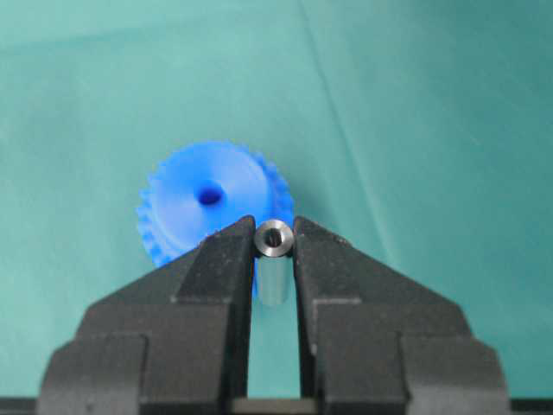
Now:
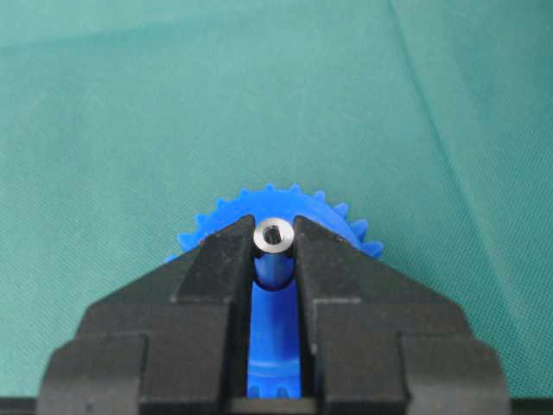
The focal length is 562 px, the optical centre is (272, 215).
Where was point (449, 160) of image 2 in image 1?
[342, 122]
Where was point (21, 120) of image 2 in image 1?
[29, 100]
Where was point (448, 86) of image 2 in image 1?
[344, 69]
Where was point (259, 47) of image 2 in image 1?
[206, 42]
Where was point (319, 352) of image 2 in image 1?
on the gripper
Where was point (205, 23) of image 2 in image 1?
[165, 25]
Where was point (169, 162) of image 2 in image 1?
[141, 128]
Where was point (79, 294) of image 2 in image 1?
[79, 220]
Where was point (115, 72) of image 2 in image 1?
[98, 63]
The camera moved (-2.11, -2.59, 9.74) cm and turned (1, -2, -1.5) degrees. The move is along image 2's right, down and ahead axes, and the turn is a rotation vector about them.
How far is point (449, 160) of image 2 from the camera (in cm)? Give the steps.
Same point in image 1: (342, 122)
Lens distortion: small
Without the rotation = (342, 122) rotated by (-1, 2, 1.5) degrees = (364, 134)
Parallax in x = 364 − 449 = -85 px
Pixels from centre = 364 − 272 = 92 px
Depth = (focal length × move right − pixels from centre × move ahead) ÷ parallax = (562 × (-2.11) − 92 × 9.74) ÷ (-85) = (-1185.82 − 896.08) ÷ (-85) = -2081.9 ÷ (-85) = 24.5 cm
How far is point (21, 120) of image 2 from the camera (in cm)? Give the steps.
Same point in image 1: (29, 100)
Lens distortion: small
Without the rotation = (29, 100) rotated by (-1, 2, 1.5) degrees = (56, 106)
Parallax in x = 56 − 21 = 35 px
Pixels from centre = 56 − 272 = -216 px
Depth = (focal length × move right − pixels from centre × move ahead) ÷ parallax = (562 × (-2.11) − (-216) × 9.74) ÷ 35 = (-1185.82 − (-2103.84)) ÷ 35 = 918.02 ÷ 35 = 26.2 cm
